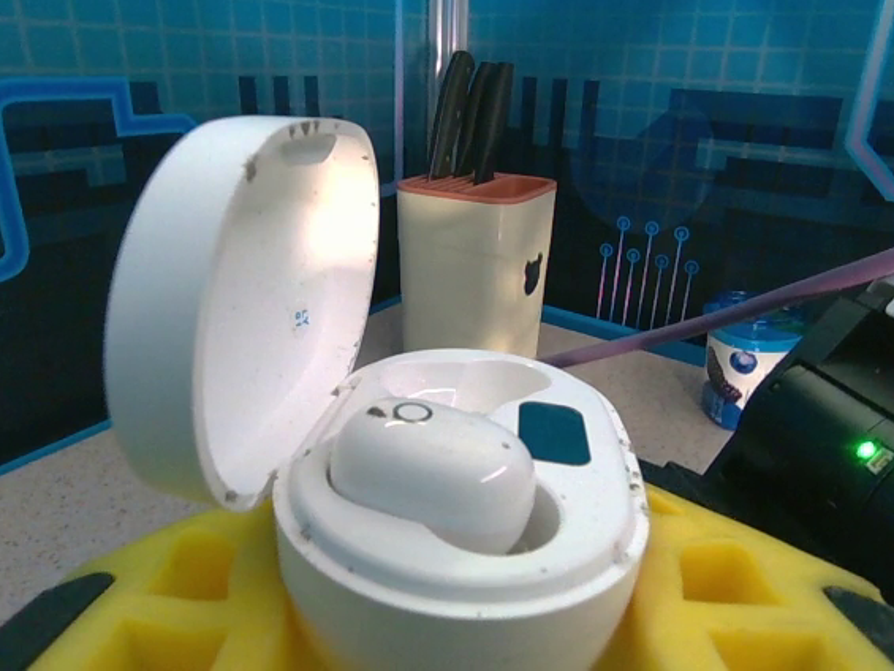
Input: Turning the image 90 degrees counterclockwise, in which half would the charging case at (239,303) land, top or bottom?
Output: Bottom.
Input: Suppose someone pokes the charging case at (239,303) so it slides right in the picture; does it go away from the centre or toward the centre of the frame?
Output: Toward the centre.
